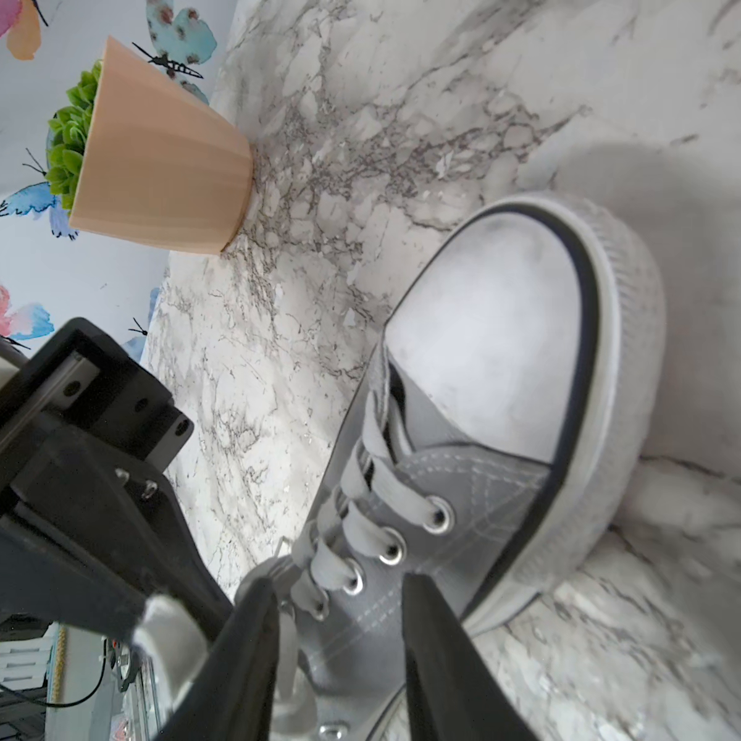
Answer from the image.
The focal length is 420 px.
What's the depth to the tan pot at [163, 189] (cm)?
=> I'd say 31.8 cm.
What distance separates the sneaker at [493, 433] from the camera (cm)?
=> It's roughly 9.8 cm from the lens.
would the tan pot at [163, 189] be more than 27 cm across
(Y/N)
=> N
